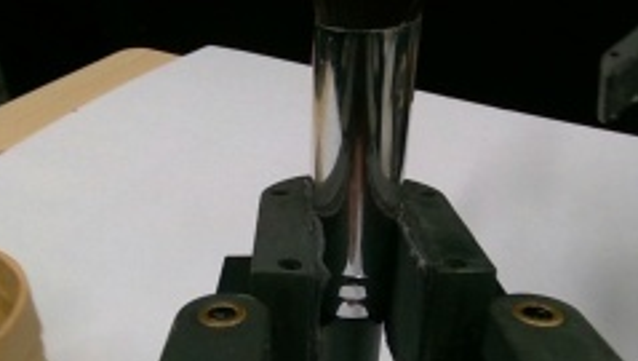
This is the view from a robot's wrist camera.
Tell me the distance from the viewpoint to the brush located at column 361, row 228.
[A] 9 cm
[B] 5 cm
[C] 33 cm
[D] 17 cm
A
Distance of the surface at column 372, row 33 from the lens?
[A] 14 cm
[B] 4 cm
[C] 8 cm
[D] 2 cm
C
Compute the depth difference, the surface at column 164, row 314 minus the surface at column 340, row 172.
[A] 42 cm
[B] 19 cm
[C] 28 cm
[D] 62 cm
B
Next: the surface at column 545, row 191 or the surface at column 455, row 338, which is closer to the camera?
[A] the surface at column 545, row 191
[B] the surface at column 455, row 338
B
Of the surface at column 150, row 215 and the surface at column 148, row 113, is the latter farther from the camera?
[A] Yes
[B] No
A
